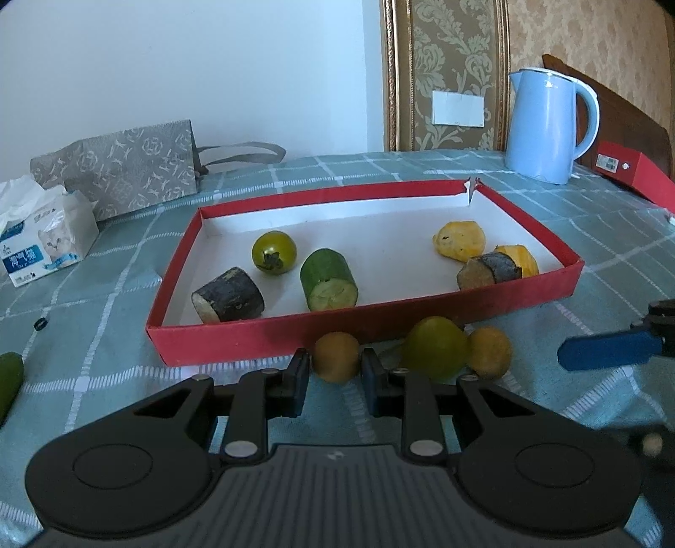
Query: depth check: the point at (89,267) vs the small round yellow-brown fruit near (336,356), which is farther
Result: point at (89,267)
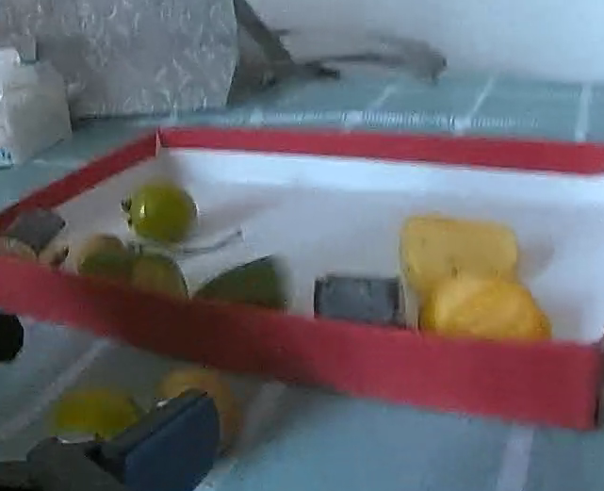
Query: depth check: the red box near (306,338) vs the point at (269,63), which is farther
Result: point at (269,63)
